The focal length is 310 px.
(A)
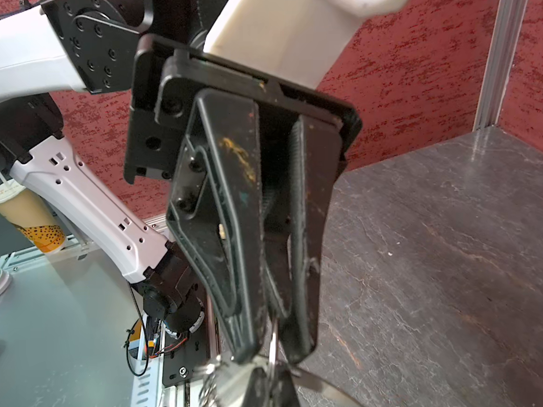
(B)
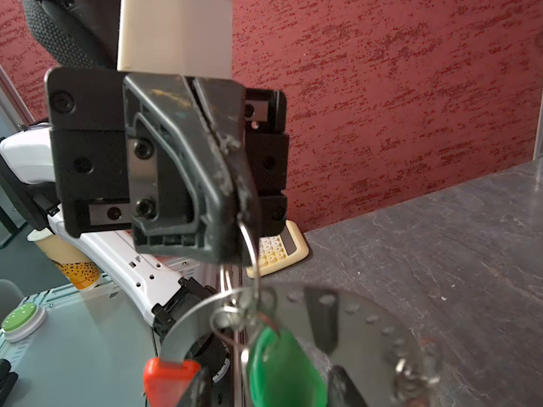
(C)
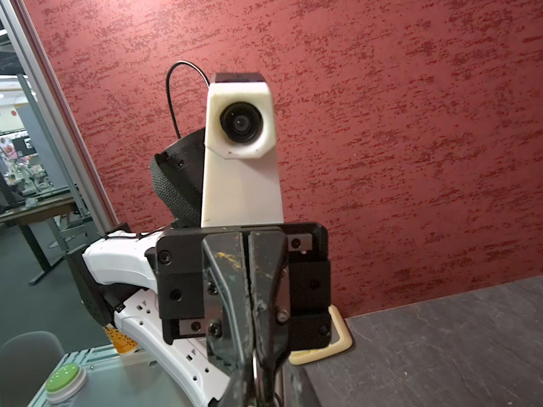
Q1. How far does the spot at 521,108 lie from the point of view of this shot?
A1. Close to 62 centimetres.

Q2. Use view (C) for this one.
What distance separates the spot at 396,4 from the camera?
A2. 56 centimetres, roughly.

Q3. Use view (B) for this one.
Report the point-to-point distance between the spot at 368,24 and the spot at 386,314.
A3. Close to 61 centimetres.

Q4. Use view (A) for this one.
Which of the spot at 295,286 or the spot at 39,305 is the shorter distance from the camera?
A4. The spot at 295,286 is in front.

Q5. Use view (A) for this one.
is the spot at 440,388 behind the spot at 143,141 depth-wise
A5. yes

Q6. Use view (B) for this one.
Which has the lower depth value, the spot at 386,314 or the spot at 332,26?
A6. I'd say the spot at 386,314.

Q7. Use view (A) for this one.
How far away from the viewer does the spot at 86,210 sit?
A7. Its depth is about 38 centimetres.

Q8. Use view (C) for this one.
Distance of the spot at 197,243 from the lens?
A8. It's 17 centimetres away.

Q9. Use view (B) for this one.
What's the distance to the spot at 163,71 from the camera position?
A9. The depth is 13 centimetres.

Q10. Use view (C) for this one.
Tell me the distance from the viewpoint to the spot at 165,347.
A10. 44 centimetres or so.

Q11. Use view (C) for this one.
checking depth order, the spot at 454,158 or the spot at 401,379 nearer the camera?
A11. The nearer one is the spot at 401,379.

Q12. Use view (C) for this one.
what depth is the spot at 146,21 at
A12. 56 centimetres or so.

